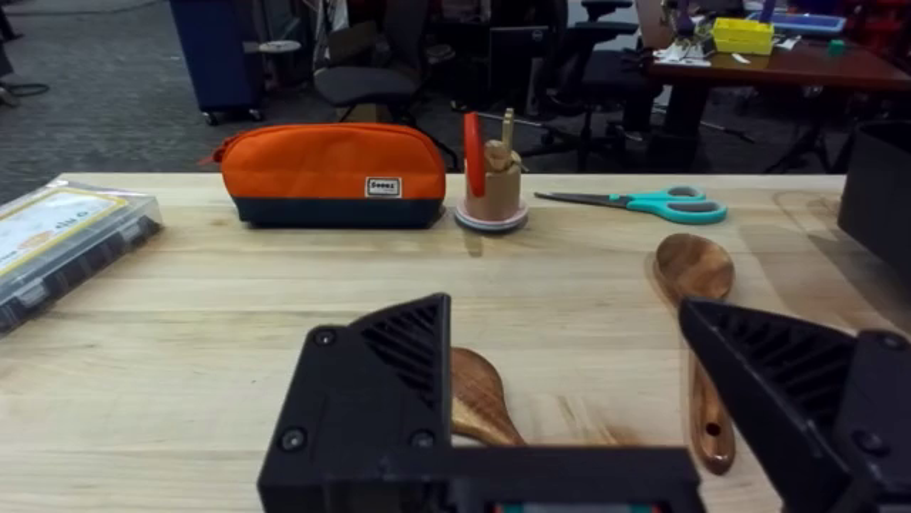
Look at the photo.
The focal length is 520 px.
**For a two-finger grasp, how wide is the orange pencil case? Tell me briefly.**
Looks like 0.107 m.

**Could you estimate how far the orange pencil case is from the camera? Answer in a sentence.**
It's 0.539 m away.

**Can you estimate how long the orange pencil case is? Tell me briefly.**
Looks like 0.232 m.

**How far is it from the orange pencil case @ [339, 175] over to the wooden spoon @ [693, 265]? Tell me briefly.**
Estimated: 0.360 m.

